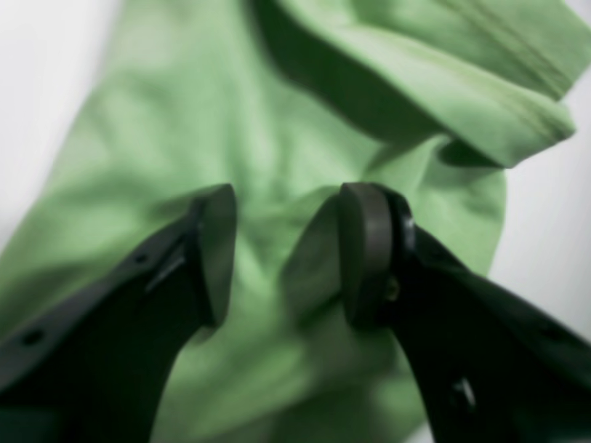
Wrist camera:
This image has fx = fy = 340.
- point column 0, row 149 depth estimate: 109 millimeters
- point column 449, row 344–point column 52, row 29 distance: 153 millimeters
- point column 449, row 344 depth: 73 millimeters
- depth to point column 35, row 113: 112 millimeters
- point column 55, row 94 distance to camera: 113 millimeters
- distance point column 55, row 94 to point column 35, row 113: 9 millimeters
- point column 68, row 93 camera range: 113 millimeters
